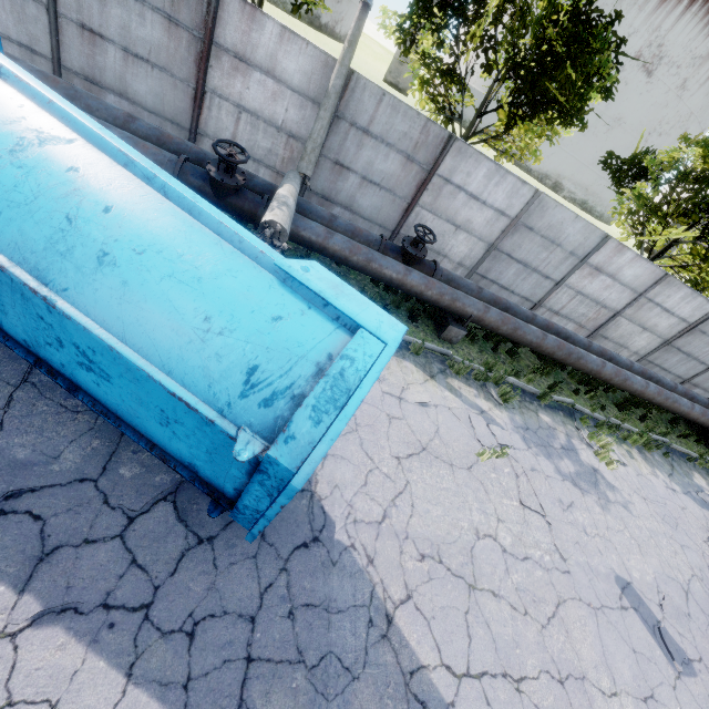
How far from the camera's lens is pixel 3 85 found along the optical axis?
318 centimetres

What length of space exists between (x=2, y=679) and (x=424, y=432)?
229 inches

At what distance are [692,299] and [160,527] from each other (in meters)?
16.6

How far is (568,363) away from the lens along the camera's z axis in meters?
10.2

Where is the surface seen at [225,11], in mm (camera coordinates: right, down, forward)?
(-2654, -7050, 7289)

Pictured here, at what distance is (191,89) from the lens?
8117mm

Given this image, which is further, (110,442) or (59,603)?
(110,442)

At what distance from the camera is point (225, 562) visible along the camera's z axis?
390cm

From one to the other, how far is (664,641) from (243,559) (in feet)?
23.7

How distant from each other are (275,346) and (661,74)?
281 feet

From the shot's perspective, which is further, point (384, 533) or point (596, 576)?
point (596, 576)

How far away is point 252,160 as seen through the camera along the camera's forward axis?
920 centimetres

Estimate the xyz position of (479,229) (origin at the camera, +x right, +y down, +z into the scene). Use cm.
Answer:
(369, -369, 1051)

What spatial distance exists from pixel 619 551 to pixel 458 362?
4.90m

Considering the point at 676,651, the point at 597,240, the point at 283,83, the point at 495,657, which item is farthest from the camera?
the point at 597,240

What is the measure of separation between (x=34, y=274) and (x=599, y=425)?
40.0 ft

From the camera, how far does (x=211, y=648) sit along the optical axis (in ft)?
11.1

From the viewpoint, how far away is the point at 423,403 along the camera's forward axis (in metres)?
7.33

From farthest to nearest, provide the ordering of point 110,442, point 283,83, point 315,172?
1. point 315,172
2. point 283,83
3. point 110,442

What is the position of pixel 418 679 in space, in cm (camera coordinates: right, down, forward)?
(72, 368, 401)

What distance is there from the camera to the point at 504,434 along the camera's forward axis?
7859 mm

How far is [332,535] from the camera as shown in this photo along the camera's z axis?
15.2 feet

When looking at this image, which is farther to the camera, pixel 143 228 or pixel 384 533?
pixel 384 533
